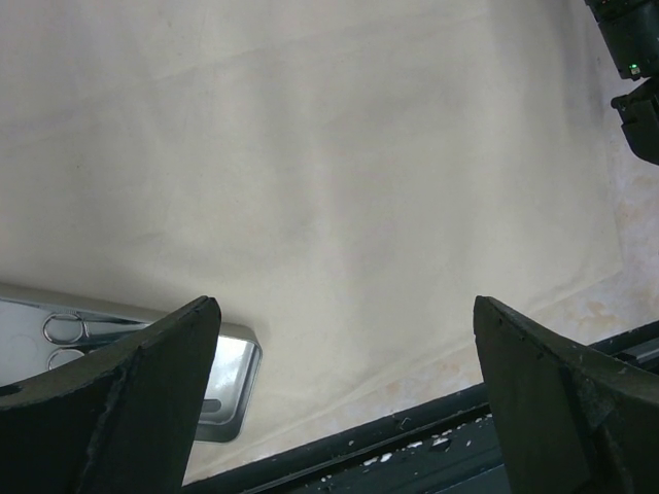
- Estimate the distance between the camera and the point at (505,280).
- 43.5 centimeters.
- Check the photo: how much farther is the point at (207,216) than the point at (598,364)?
- 25.1 centimeters.
- Estimate, in the real 3D scene, the distance from the point at (446,280) to the point at (158,166).
- 26.5 centimeters.
- Distance between the point at (81,466) and the point at (598,364) please
- 9.6 centimeters.
- Looking at this photo, is the point at (81,466) or the point at (446,280) farther from where the picture was taken?
- The point at (446,280).
